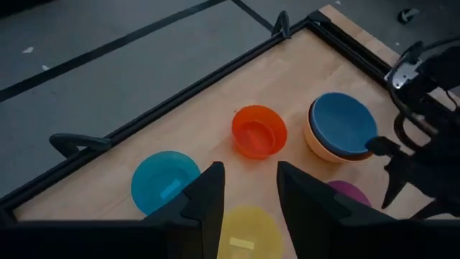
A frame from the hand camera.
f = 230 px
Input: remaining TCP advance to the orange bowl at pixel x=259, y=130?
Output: 0.410 meters
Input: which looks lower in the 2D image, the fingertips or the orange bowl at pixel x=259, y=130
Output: the fingertips
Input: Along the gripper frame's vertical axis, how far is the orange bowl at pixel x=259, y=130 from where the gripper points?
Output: 0.126 meters down
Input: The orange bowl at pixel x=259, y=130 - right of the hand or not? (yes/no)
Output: yes
